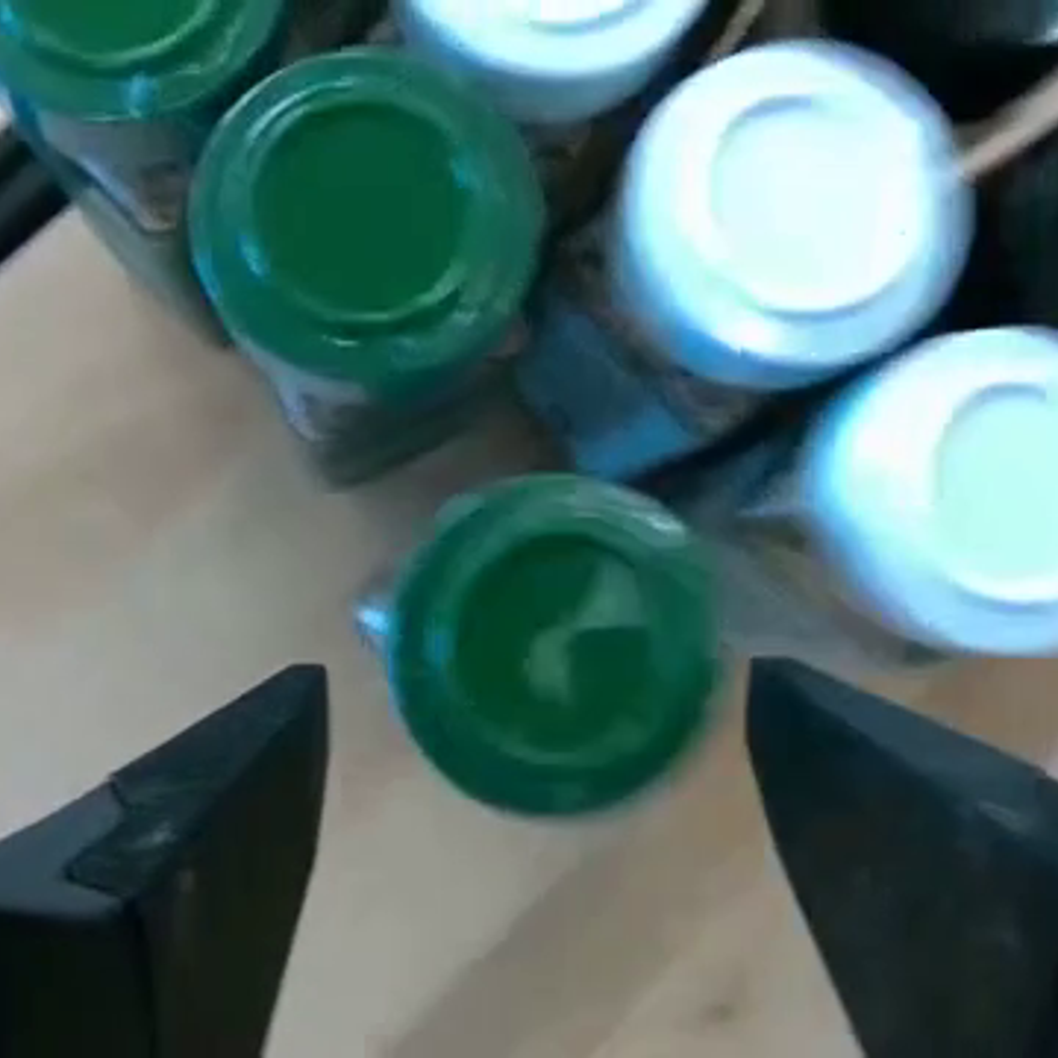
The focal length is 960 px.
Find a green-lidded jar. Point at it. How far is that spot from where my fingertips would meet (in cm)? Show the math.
Where the fingertips would meet: pixel (530, 703), depth ≈ 11.0 cm
Green-lidded jar: pixel (553, 648), depth ≈ 11.9 cm
Ahead = object depth − fingertip depth = 11.9 − 11.0 = 0.9 cm
Right of the fingertips ≈ 0.4 cm
Down from the fingertips ≈ -0.5 cm
Straight-line distance = √(ahead² + right² + down²) = √(0.9² + 0.4² + (-0.5)²) = 1.1 cm
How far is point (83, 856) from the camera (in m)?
0.063
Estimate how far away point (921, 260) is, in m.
0.128
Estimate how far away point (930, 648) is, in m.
0.138
